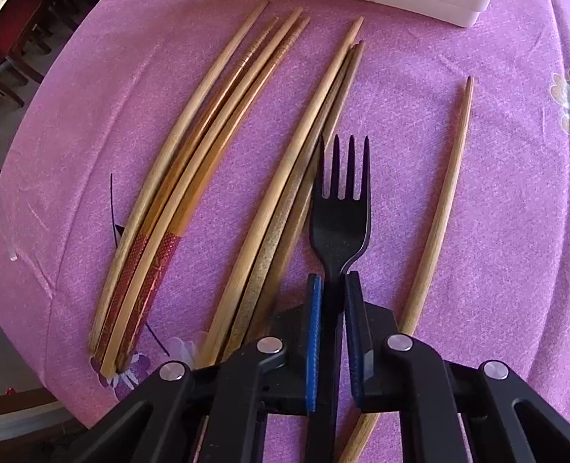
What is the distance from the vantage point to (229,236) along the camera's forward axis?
0.14 meters

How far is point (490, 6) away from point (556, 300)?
0.19 metres

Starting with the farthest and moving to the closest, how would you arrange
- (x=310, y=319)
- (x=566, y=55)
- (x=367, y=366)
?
(x=566, y=55)
(x=310, y=319)
(x=367, y=366)

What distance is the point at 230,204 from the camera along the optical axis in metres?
0.14

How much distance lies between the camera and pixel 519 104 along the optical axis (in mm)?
123

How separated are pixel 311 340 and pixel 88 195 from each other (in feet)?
0.53

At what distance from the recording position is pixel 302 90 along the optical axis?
0.486ft

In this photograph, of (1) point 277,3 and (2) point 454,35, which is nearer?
(2) point 454,35

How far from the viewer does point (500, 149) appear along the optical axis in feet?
0.40

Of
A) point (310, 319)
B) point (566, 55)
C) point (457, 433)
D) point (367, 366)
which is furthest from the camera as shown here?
point (566, 55)

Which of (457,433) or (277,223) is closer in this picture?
(457,433)

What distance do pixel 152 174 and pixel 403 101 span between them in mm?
135

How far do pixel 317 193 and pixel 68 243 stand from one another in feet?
0.52

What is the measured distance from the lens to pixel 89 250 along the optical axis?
159 millimetres

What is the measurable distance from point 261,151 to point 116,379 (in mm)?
149

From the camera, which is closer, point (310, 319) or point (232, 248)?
point (310, 319)

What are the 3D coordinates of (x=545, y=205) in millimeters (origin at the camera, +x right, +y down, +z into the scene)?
(126, -11, 113)

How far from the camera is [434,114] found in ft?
0.43

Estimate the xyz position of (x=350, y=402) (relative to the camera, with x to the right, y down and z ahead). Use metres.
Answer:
(0.026, 0.075, 0.119)

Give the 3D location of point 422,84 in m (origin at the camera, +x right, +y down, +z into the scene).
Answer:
(0.069, -0.075, 0.135)

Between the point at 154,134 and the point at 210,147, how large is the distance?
4.1cm

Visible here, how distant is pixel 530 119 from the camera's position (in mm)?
121

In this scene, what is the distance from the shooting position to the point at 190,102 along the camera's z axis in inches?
6.19
